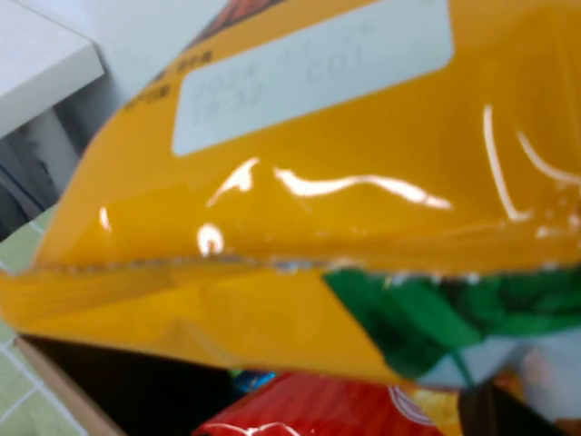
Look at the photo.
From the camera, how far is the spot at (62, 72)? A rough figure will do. 54 cm
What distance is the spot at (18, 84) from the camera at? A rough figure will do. 51 cm
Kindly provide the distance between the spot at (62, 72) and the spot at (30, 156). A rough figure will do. 12 cm
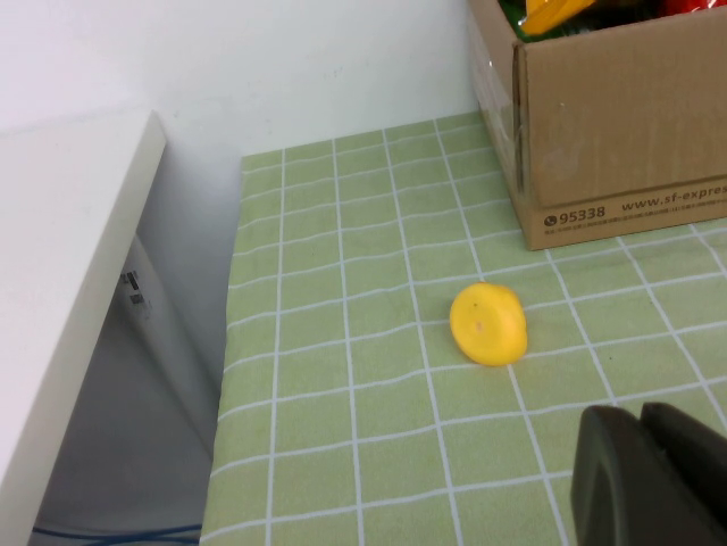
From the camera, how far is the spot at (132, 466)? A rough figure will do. 91 cm
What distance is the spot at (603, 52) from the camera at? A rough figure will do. 39 cm
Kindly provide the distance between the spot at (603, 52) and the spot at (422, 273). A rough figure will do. 19 cm
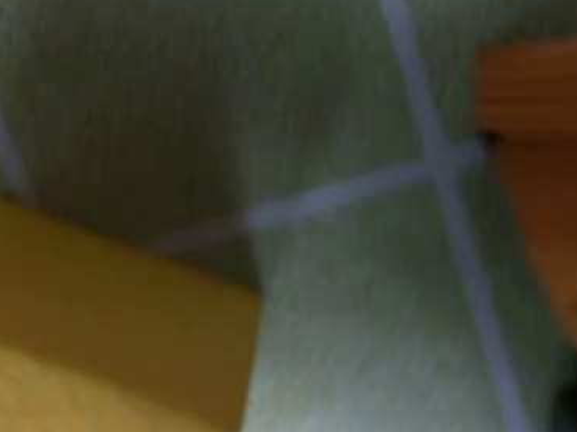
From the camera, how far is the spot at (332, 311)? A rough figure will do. 13 cm
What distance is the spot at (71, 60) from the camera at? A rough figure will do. 12 cm
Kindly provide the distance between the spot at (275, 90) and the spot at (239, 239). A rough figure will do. 2 cm
